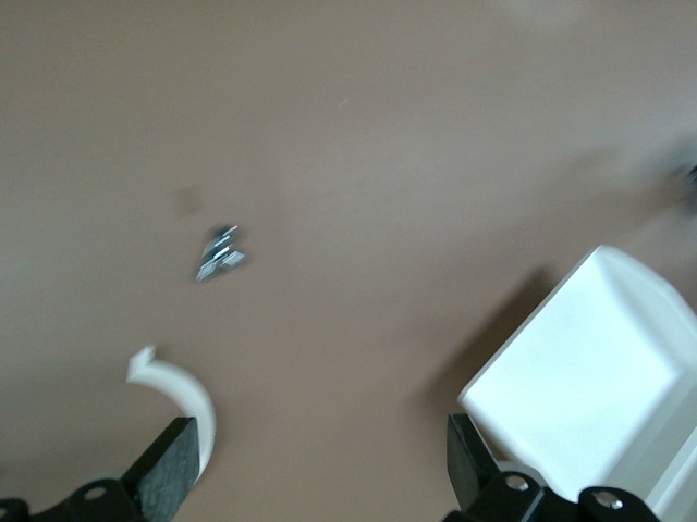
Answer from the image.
[request] lateral offset of the white curved strip at [160, 375] from the gripper fingers?
[A] left 19.4 centimetres
[B] right 19.4 centimetres
[reply] A
[request] how far is the white curved strip at [160, 375] in front of gripper along the direction its pointing
[A] 27.6 centimetres
[B] 15.5 centimetres
[reply] A
